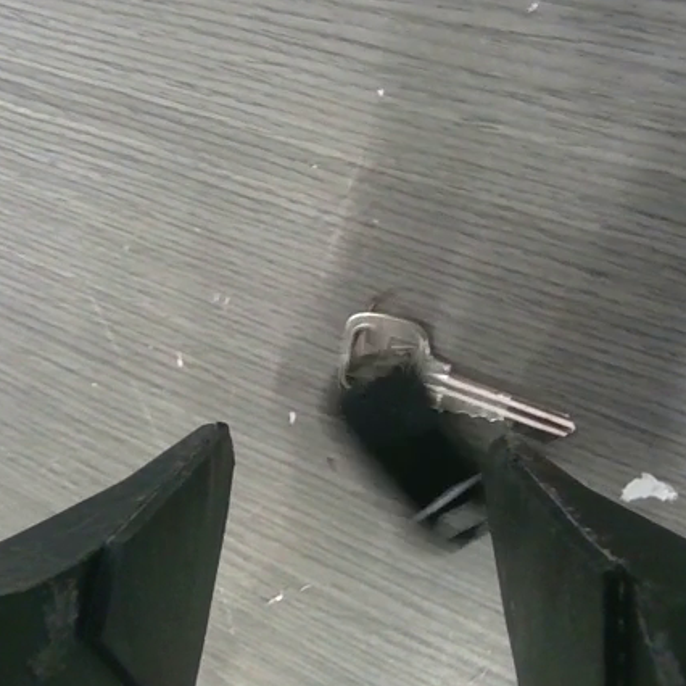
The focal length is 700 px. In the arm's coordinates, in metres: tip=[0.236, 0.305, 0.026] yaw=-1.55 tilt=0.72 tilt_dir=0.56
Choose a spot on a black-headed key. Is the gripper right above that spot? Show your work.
Black-headed key: pixel (401, 427)
Where the gripper would land: (382, 427)
Offset right in the image: about 0.005 m
Offset up in the image: about 0.001 m
Image right, in the arm's axes = (cos(yaw), sin(yaw)) = (cos(-1.55), sin(-1.55)) = (0.021, -1.000)
Image up, in the arm's axes = (-sin(yaw), cos(yaw)) = (1.000, 0.021)
Move = offset right * image right + offset up * image up = 0.005 * (0.021, -1.000) + 0.001 * (1.000, 0.021) = (0.001, -0.005) m
New position = tip + move = (0.236, 0.305) + (0.001, -0.005) = (0.237, 0.300) m
Length of the move = sqrt(0.001^2 + (-0.005)^2) = 0.005 m
Lined up (within 0.02 m)? 0.005 < 0.02, so yes
